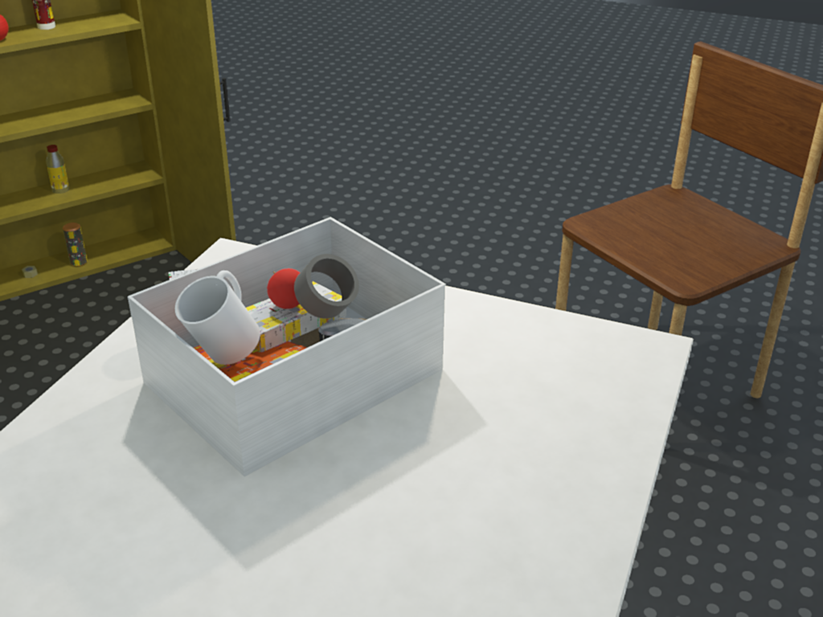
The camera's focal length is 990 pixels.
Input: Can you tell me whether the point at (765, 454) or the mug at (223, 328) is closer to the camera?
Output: the mug at (223, 328)
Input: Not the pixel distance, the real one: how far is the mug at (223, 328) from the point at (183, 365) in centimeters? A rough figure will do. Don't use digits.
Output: eight centimetres
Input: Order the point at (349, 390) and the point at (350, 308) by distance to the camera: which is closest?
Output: the point at (349, 390)
